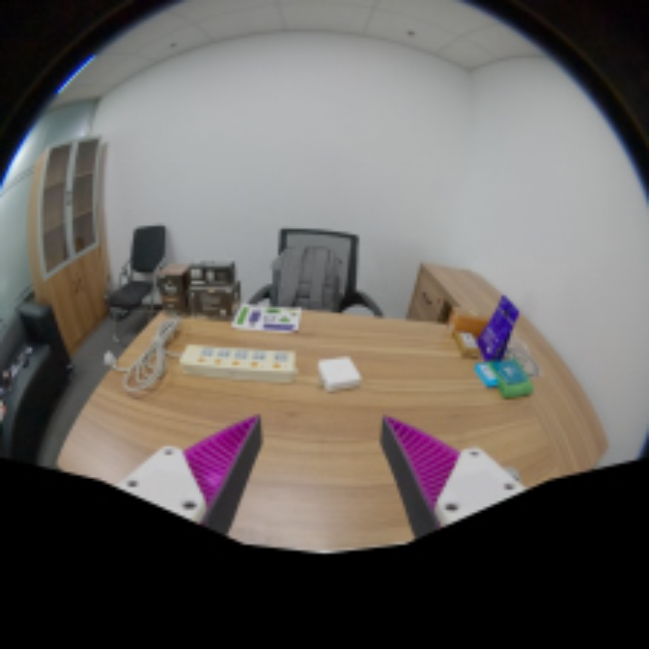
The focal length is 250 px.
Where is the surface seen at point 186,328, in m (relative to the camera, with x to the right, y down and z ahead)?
(-0.396, 0.015, 0.653)

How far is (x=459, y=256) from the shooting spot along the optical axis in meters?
1.789

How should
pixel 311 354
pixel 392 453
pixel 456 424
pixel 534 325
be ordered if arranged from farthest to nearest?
pixel 534 325 → pixel 311 354 → pixel 456 424 → pixel 392 453

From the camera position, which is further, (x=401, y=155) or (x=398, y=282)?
(x=398, y=282)

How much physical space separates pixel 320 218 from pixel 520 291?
4.511ft

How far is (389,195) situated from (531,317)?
3.986 feet

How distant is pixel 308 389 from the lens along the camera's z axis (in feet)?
1.719

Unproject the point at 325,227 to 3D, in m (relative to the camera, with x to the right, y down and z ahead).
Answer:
(0.008, -0.675, 1.697)

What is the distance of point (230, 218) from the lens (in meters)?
1.629

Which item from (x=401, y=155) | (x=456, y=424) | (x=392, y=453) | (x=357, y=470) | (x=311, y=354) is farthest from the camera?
(x=401, y=155)

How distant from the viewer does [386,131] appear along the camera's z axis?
1.313 m

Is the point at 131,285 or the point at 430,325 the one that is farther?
the point at 131,285

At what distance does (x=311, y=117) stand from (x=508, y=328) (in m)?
1.659

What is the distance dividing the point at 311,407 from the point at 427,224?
1.687m

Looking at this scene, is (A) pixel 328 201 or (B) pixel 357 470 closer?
(B) pixel 357 470

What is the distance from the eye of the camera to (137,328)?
174.4 centimetres

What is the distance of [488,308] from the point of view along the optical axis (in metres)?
1.003

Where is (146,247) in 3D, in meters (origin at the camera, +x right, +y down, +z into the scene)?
(-1.430, -0.607, 1.585)

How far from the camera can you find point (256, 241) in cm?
173.3

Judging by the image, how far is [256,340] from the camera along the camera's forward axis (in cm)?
64.8

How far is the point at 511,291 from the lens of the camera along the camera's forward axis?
1.170 metres

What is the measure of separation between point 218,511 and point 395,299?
205.2cm

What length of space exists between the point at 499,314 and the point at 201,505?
2.712 feet
